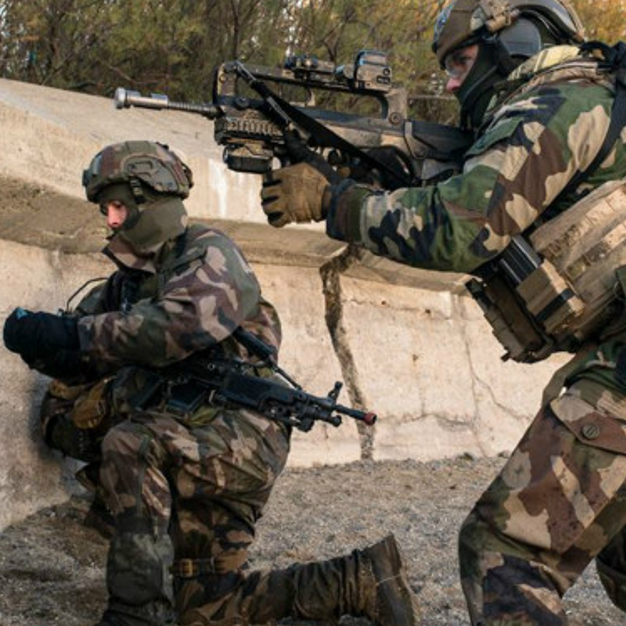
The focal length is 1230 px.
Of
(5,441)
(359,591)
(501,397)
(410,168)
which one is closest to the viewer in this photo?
(410,168)

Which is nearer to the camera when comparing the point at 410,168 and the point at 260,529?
the point at 410,168

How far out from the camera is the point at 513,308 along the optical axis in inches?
105

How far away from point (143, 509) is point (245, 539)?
0.53 metres

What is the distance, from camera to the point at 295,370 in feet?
20.5

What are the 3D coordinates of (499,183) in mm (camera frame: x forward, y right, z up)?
(2466, 371, 258)

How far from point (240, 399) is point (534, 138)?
167 cm

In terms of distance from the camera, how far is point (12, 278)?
4726mm

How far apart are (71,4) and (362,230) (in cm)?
460

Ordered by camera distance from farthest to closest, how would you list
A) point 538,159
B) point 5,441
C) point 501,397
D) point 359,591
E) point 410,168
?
point 501,397 > point 5,441 > point 359,591 > point 410,168 > point 538,159

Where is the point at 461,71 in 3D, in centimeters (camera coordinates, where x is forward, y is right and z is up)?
(295, 35, 57)

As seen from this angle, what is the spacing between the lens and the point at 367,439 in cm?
662

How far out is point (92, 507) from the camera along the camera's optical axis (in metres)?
4.63

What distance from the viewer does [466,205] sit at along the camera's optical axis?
97.5 inches

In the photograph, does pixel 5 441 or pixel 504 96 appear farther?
pixel 5 441

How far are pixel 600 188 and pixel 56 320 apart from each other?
6.35ft

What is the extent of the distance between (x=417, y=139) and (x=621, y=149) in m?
0.56

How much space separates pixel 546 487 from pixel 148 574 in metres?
1.50

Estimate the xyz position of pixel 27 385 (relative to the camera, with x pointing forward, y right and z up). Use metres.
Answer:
(4.70, -1.09, -0.28)

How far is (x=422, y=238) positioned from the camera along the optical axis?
8.28 ft

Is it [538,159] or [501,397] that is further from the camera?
[501,397]

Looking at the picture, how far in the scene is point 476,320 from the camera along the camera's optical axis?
24.9 ft

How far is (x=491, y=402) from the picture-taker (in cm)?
755
